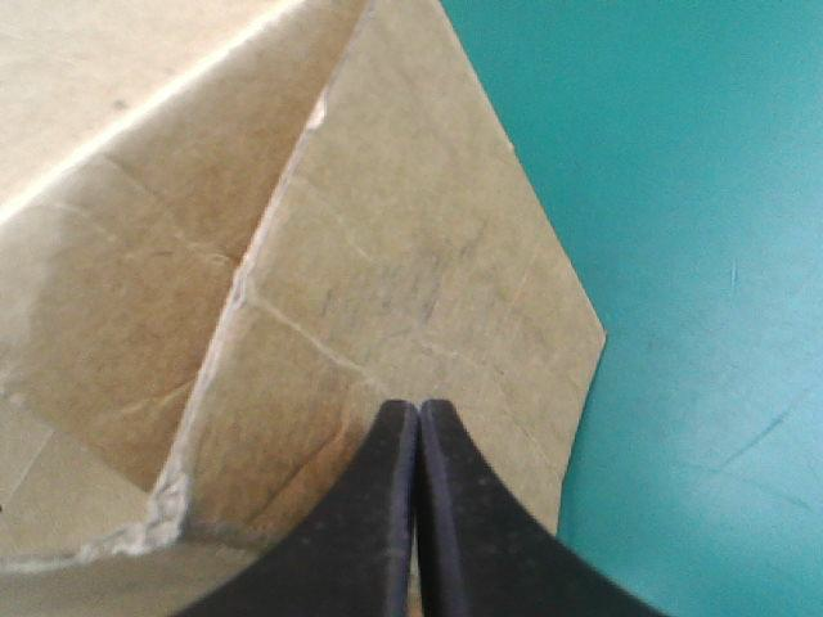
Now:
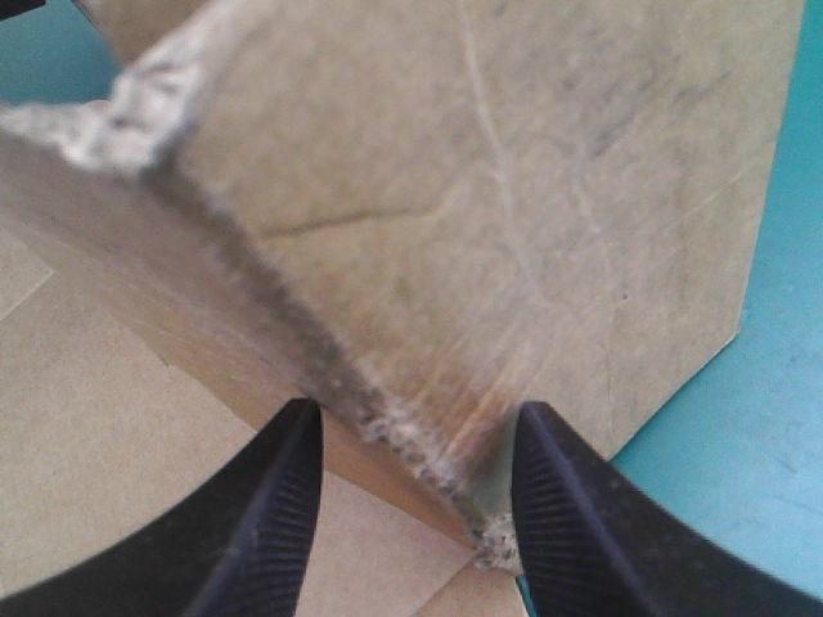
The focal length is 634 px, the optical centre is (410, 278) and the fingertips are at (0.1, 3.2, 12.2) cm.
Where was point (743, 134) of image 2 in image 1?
[521, 235]
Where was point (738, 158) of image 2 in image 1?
[527, 248]
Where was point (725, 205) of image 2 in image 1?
[537, 275]
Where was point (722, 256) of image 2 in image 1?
[557, 302]
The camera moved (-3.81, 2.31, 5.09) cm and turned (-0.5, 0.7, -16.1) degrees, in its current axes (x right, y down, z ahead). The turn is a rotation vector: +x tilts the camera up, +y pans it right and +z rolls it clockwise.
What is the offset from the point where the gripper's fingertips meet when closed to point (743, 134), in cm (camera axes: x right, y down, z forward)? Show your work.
Same point in image 1: (521, 235)
Lens distortion: small
Without the rotation = (521, 235) rotated by (0.5, -0.7, 16.1) degrees = (521, 261)
Disparity in x = 521 - 743 = -222 px
Pixels from centre = 521 - 410 = 111 px
Depth = (focal length * move right - pixels from centre * move ahead) / disparity = (634 * (-3.81) - 111 * 5.09) / (-222) = (-2415.54 - 564.99) / (-222) = -2980.53 / (-222) = 13.4 cm
Right of the camera = (x - centre x) * depth / focal length = (743 - 410) * 13.4 / 634 = 7.0 cm
Down from the camera = (y - centre y) * depth / focal length = (134 - 278) * 13.4 / 634 = -3.0 cm
From the fingertips = (right, down, depth) - fingertips = (7.0, -3.0, 13.4) - (0.1, 3.2, 12.2) = (6.9, -6.2, 1.2) cm
Is that point where the fingertips would close? no
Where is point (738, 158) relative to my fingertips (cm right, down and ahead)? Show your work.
Same point in image 1: (527, 248)
Lens distortion: small
Without the rotation = (527, 248) rotated by (0.5, -0.7, 16.1) degrees = (524, 275)
Disparity in x = 524 - 738 = -214 px
Pixels from centre = 524 - 410 = 114 px
Depth = (focal length * move right - pixels from centre * move ahead) / disparity = (634 * (-3.81) - 114 * 5.09) / (-214) = (-2415.54 - 580.26) / (-214) = -2995.8 / (-214) = 14.0 cm
Right of the camera = (x - centre x) * depth / focal length = (738 - 410) * 14.0 / 634 = 7.2 cm
Down from the camera = (y - centre y) * depth / focal length = (158 - 278) * 14.0 / 634 = -2.6 cm
From the fingertips = (right, down, depth) - fingertips = (7.2, -2.6, 14.0) - (0.1, 3.2, 12.2) = (7.1, -5.8, 1.8) cm
Is that point where the fingertips would close? no
